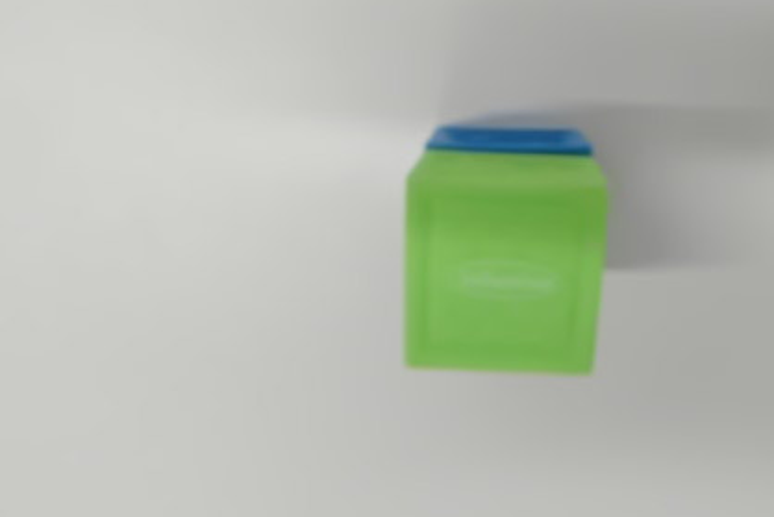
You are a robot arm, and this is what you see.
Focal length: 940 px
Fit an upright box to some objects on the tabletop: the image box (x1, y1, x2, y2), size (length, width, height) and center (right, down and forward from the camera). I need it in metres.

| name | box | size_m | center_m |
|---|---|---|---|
| green plastic box | [406, 126, 607, 374] | [0.059, 0.053, 0.106] | [0.039, -0.009, 0.303] |

